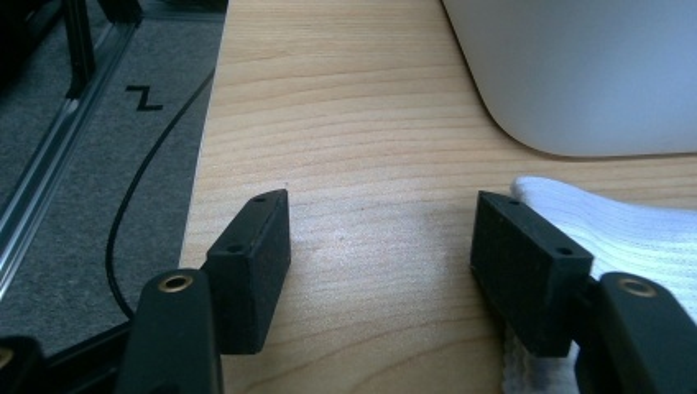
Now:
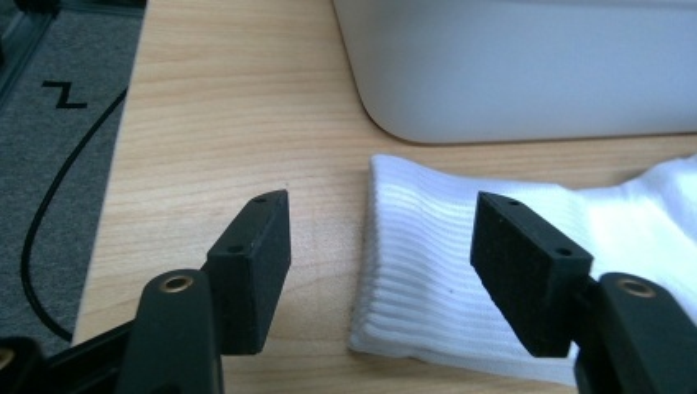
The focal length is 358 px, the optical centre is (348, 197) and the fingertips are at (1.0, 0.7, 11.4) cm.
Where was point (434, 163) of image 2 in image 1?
[585, 183]
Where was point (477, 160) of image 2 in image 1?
[643, 178]
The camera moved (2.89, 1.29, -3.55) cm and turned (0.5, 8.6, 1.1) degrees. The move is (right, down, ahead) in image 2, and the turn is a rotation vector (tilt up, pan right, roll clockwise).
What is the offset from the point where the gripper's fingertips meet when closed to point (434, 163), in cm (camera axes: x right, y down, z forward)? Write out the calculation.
Same point in image 1: (585, 183)
Lens distortion: small
Without the rotation = (585, 183) rotated by (-0.5, -8.6, -1.1) degrees = (514, 183)
Shift in x = 514 - 434 = 80 px
Pixels from centre = 514 - 348 = 166 px
Depth = (focal length * move right - pixels from centre * move ahead) / shift = (358 * 2.89 - 166 * (-3.55)) / 80 = (1034.62 - (-589.3)) / 80 = 1623.92 / 80 = 20.3 cm
Right of the camera = (x - centre x) * depth / focal length = (434 - 348) * 20.3 / 358 = 4.9 cm
Down from the camera = (y - centre y) * depth / focal length = (163 - 197) * 20.3 / 358 = -1.9 cm
Offset = (right, down, depth) - fingertips = (4.9, -1.9, 20.3) - (1.0, 0.7, 11.4) = (3.9, -2.6, 8.9) cm
If I closed now, would that point be between the fingertips? no
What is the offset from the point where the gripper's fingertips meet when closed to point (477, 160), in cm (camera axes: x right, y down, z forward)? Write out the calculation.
Same point in image 1: (643, 178)
Lens distortion: small
Without the rotation = (643, 178) rotated by (-0.5, -8.6, -1.1) degrees = (562, 178)
Shift in x = 562 - 477 = 85 px
Pixels from centre = 562 - 348 = 214 px
Depth = (focal length * move right - pixels from centre * move ahead) / shift = (358 * 2.89 - 214 * (-3.55)) / 85 = (1034.62 - (-759.7)) / 85 = 1794.32 / 85 = 21.1 cm
Right of the camera = (x - centre x) * depth / focal length = (477 - 348) * 21.1 / 358 = 7.6 cm
Down from the camera = (y - centre y) * depth / focal length = (160 - 197) * 21.1 / 358 = -2.2 cm
Offset = (right, down, depth) - fingertips = (7.6, -2.2, 21.1) - (1.0, 0.7, 11.4) = (6.6, -2.9, 9.7) cm
If I closed now, would that point be between the fingertips? no
